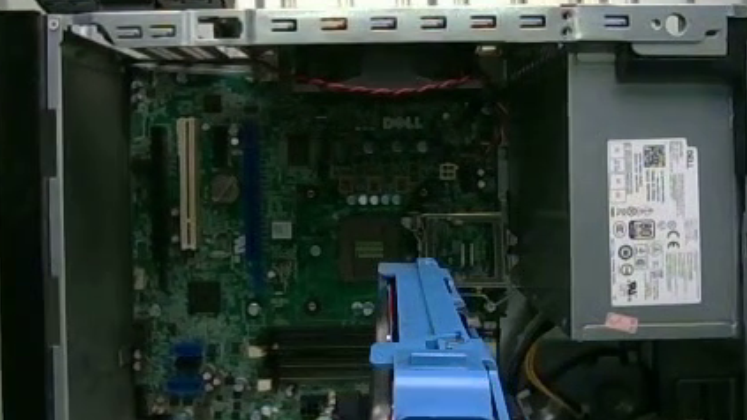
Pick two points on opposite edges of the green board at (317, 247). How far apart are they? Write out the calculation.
Actual size ≈ 24.2 cm
Edges: (135, 247), (505, 247)
Apparent size = 505 - 135 = 370 px
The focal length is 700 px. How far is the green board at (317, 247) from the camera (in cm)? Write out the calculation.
Distance = focal length * actual size / apparent size = 700 * 24.2 / 370 = 45.8 cm
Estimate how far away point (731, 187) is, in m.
0.323
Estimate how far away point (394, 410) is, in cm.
12.4
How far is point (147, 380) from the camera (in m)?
0.460
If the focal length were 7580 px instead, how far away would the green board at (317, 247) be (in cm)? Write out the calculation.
Distance = focal length * actual size / apparent size = 7580 * 24.2 / 370 = 495.8 cm
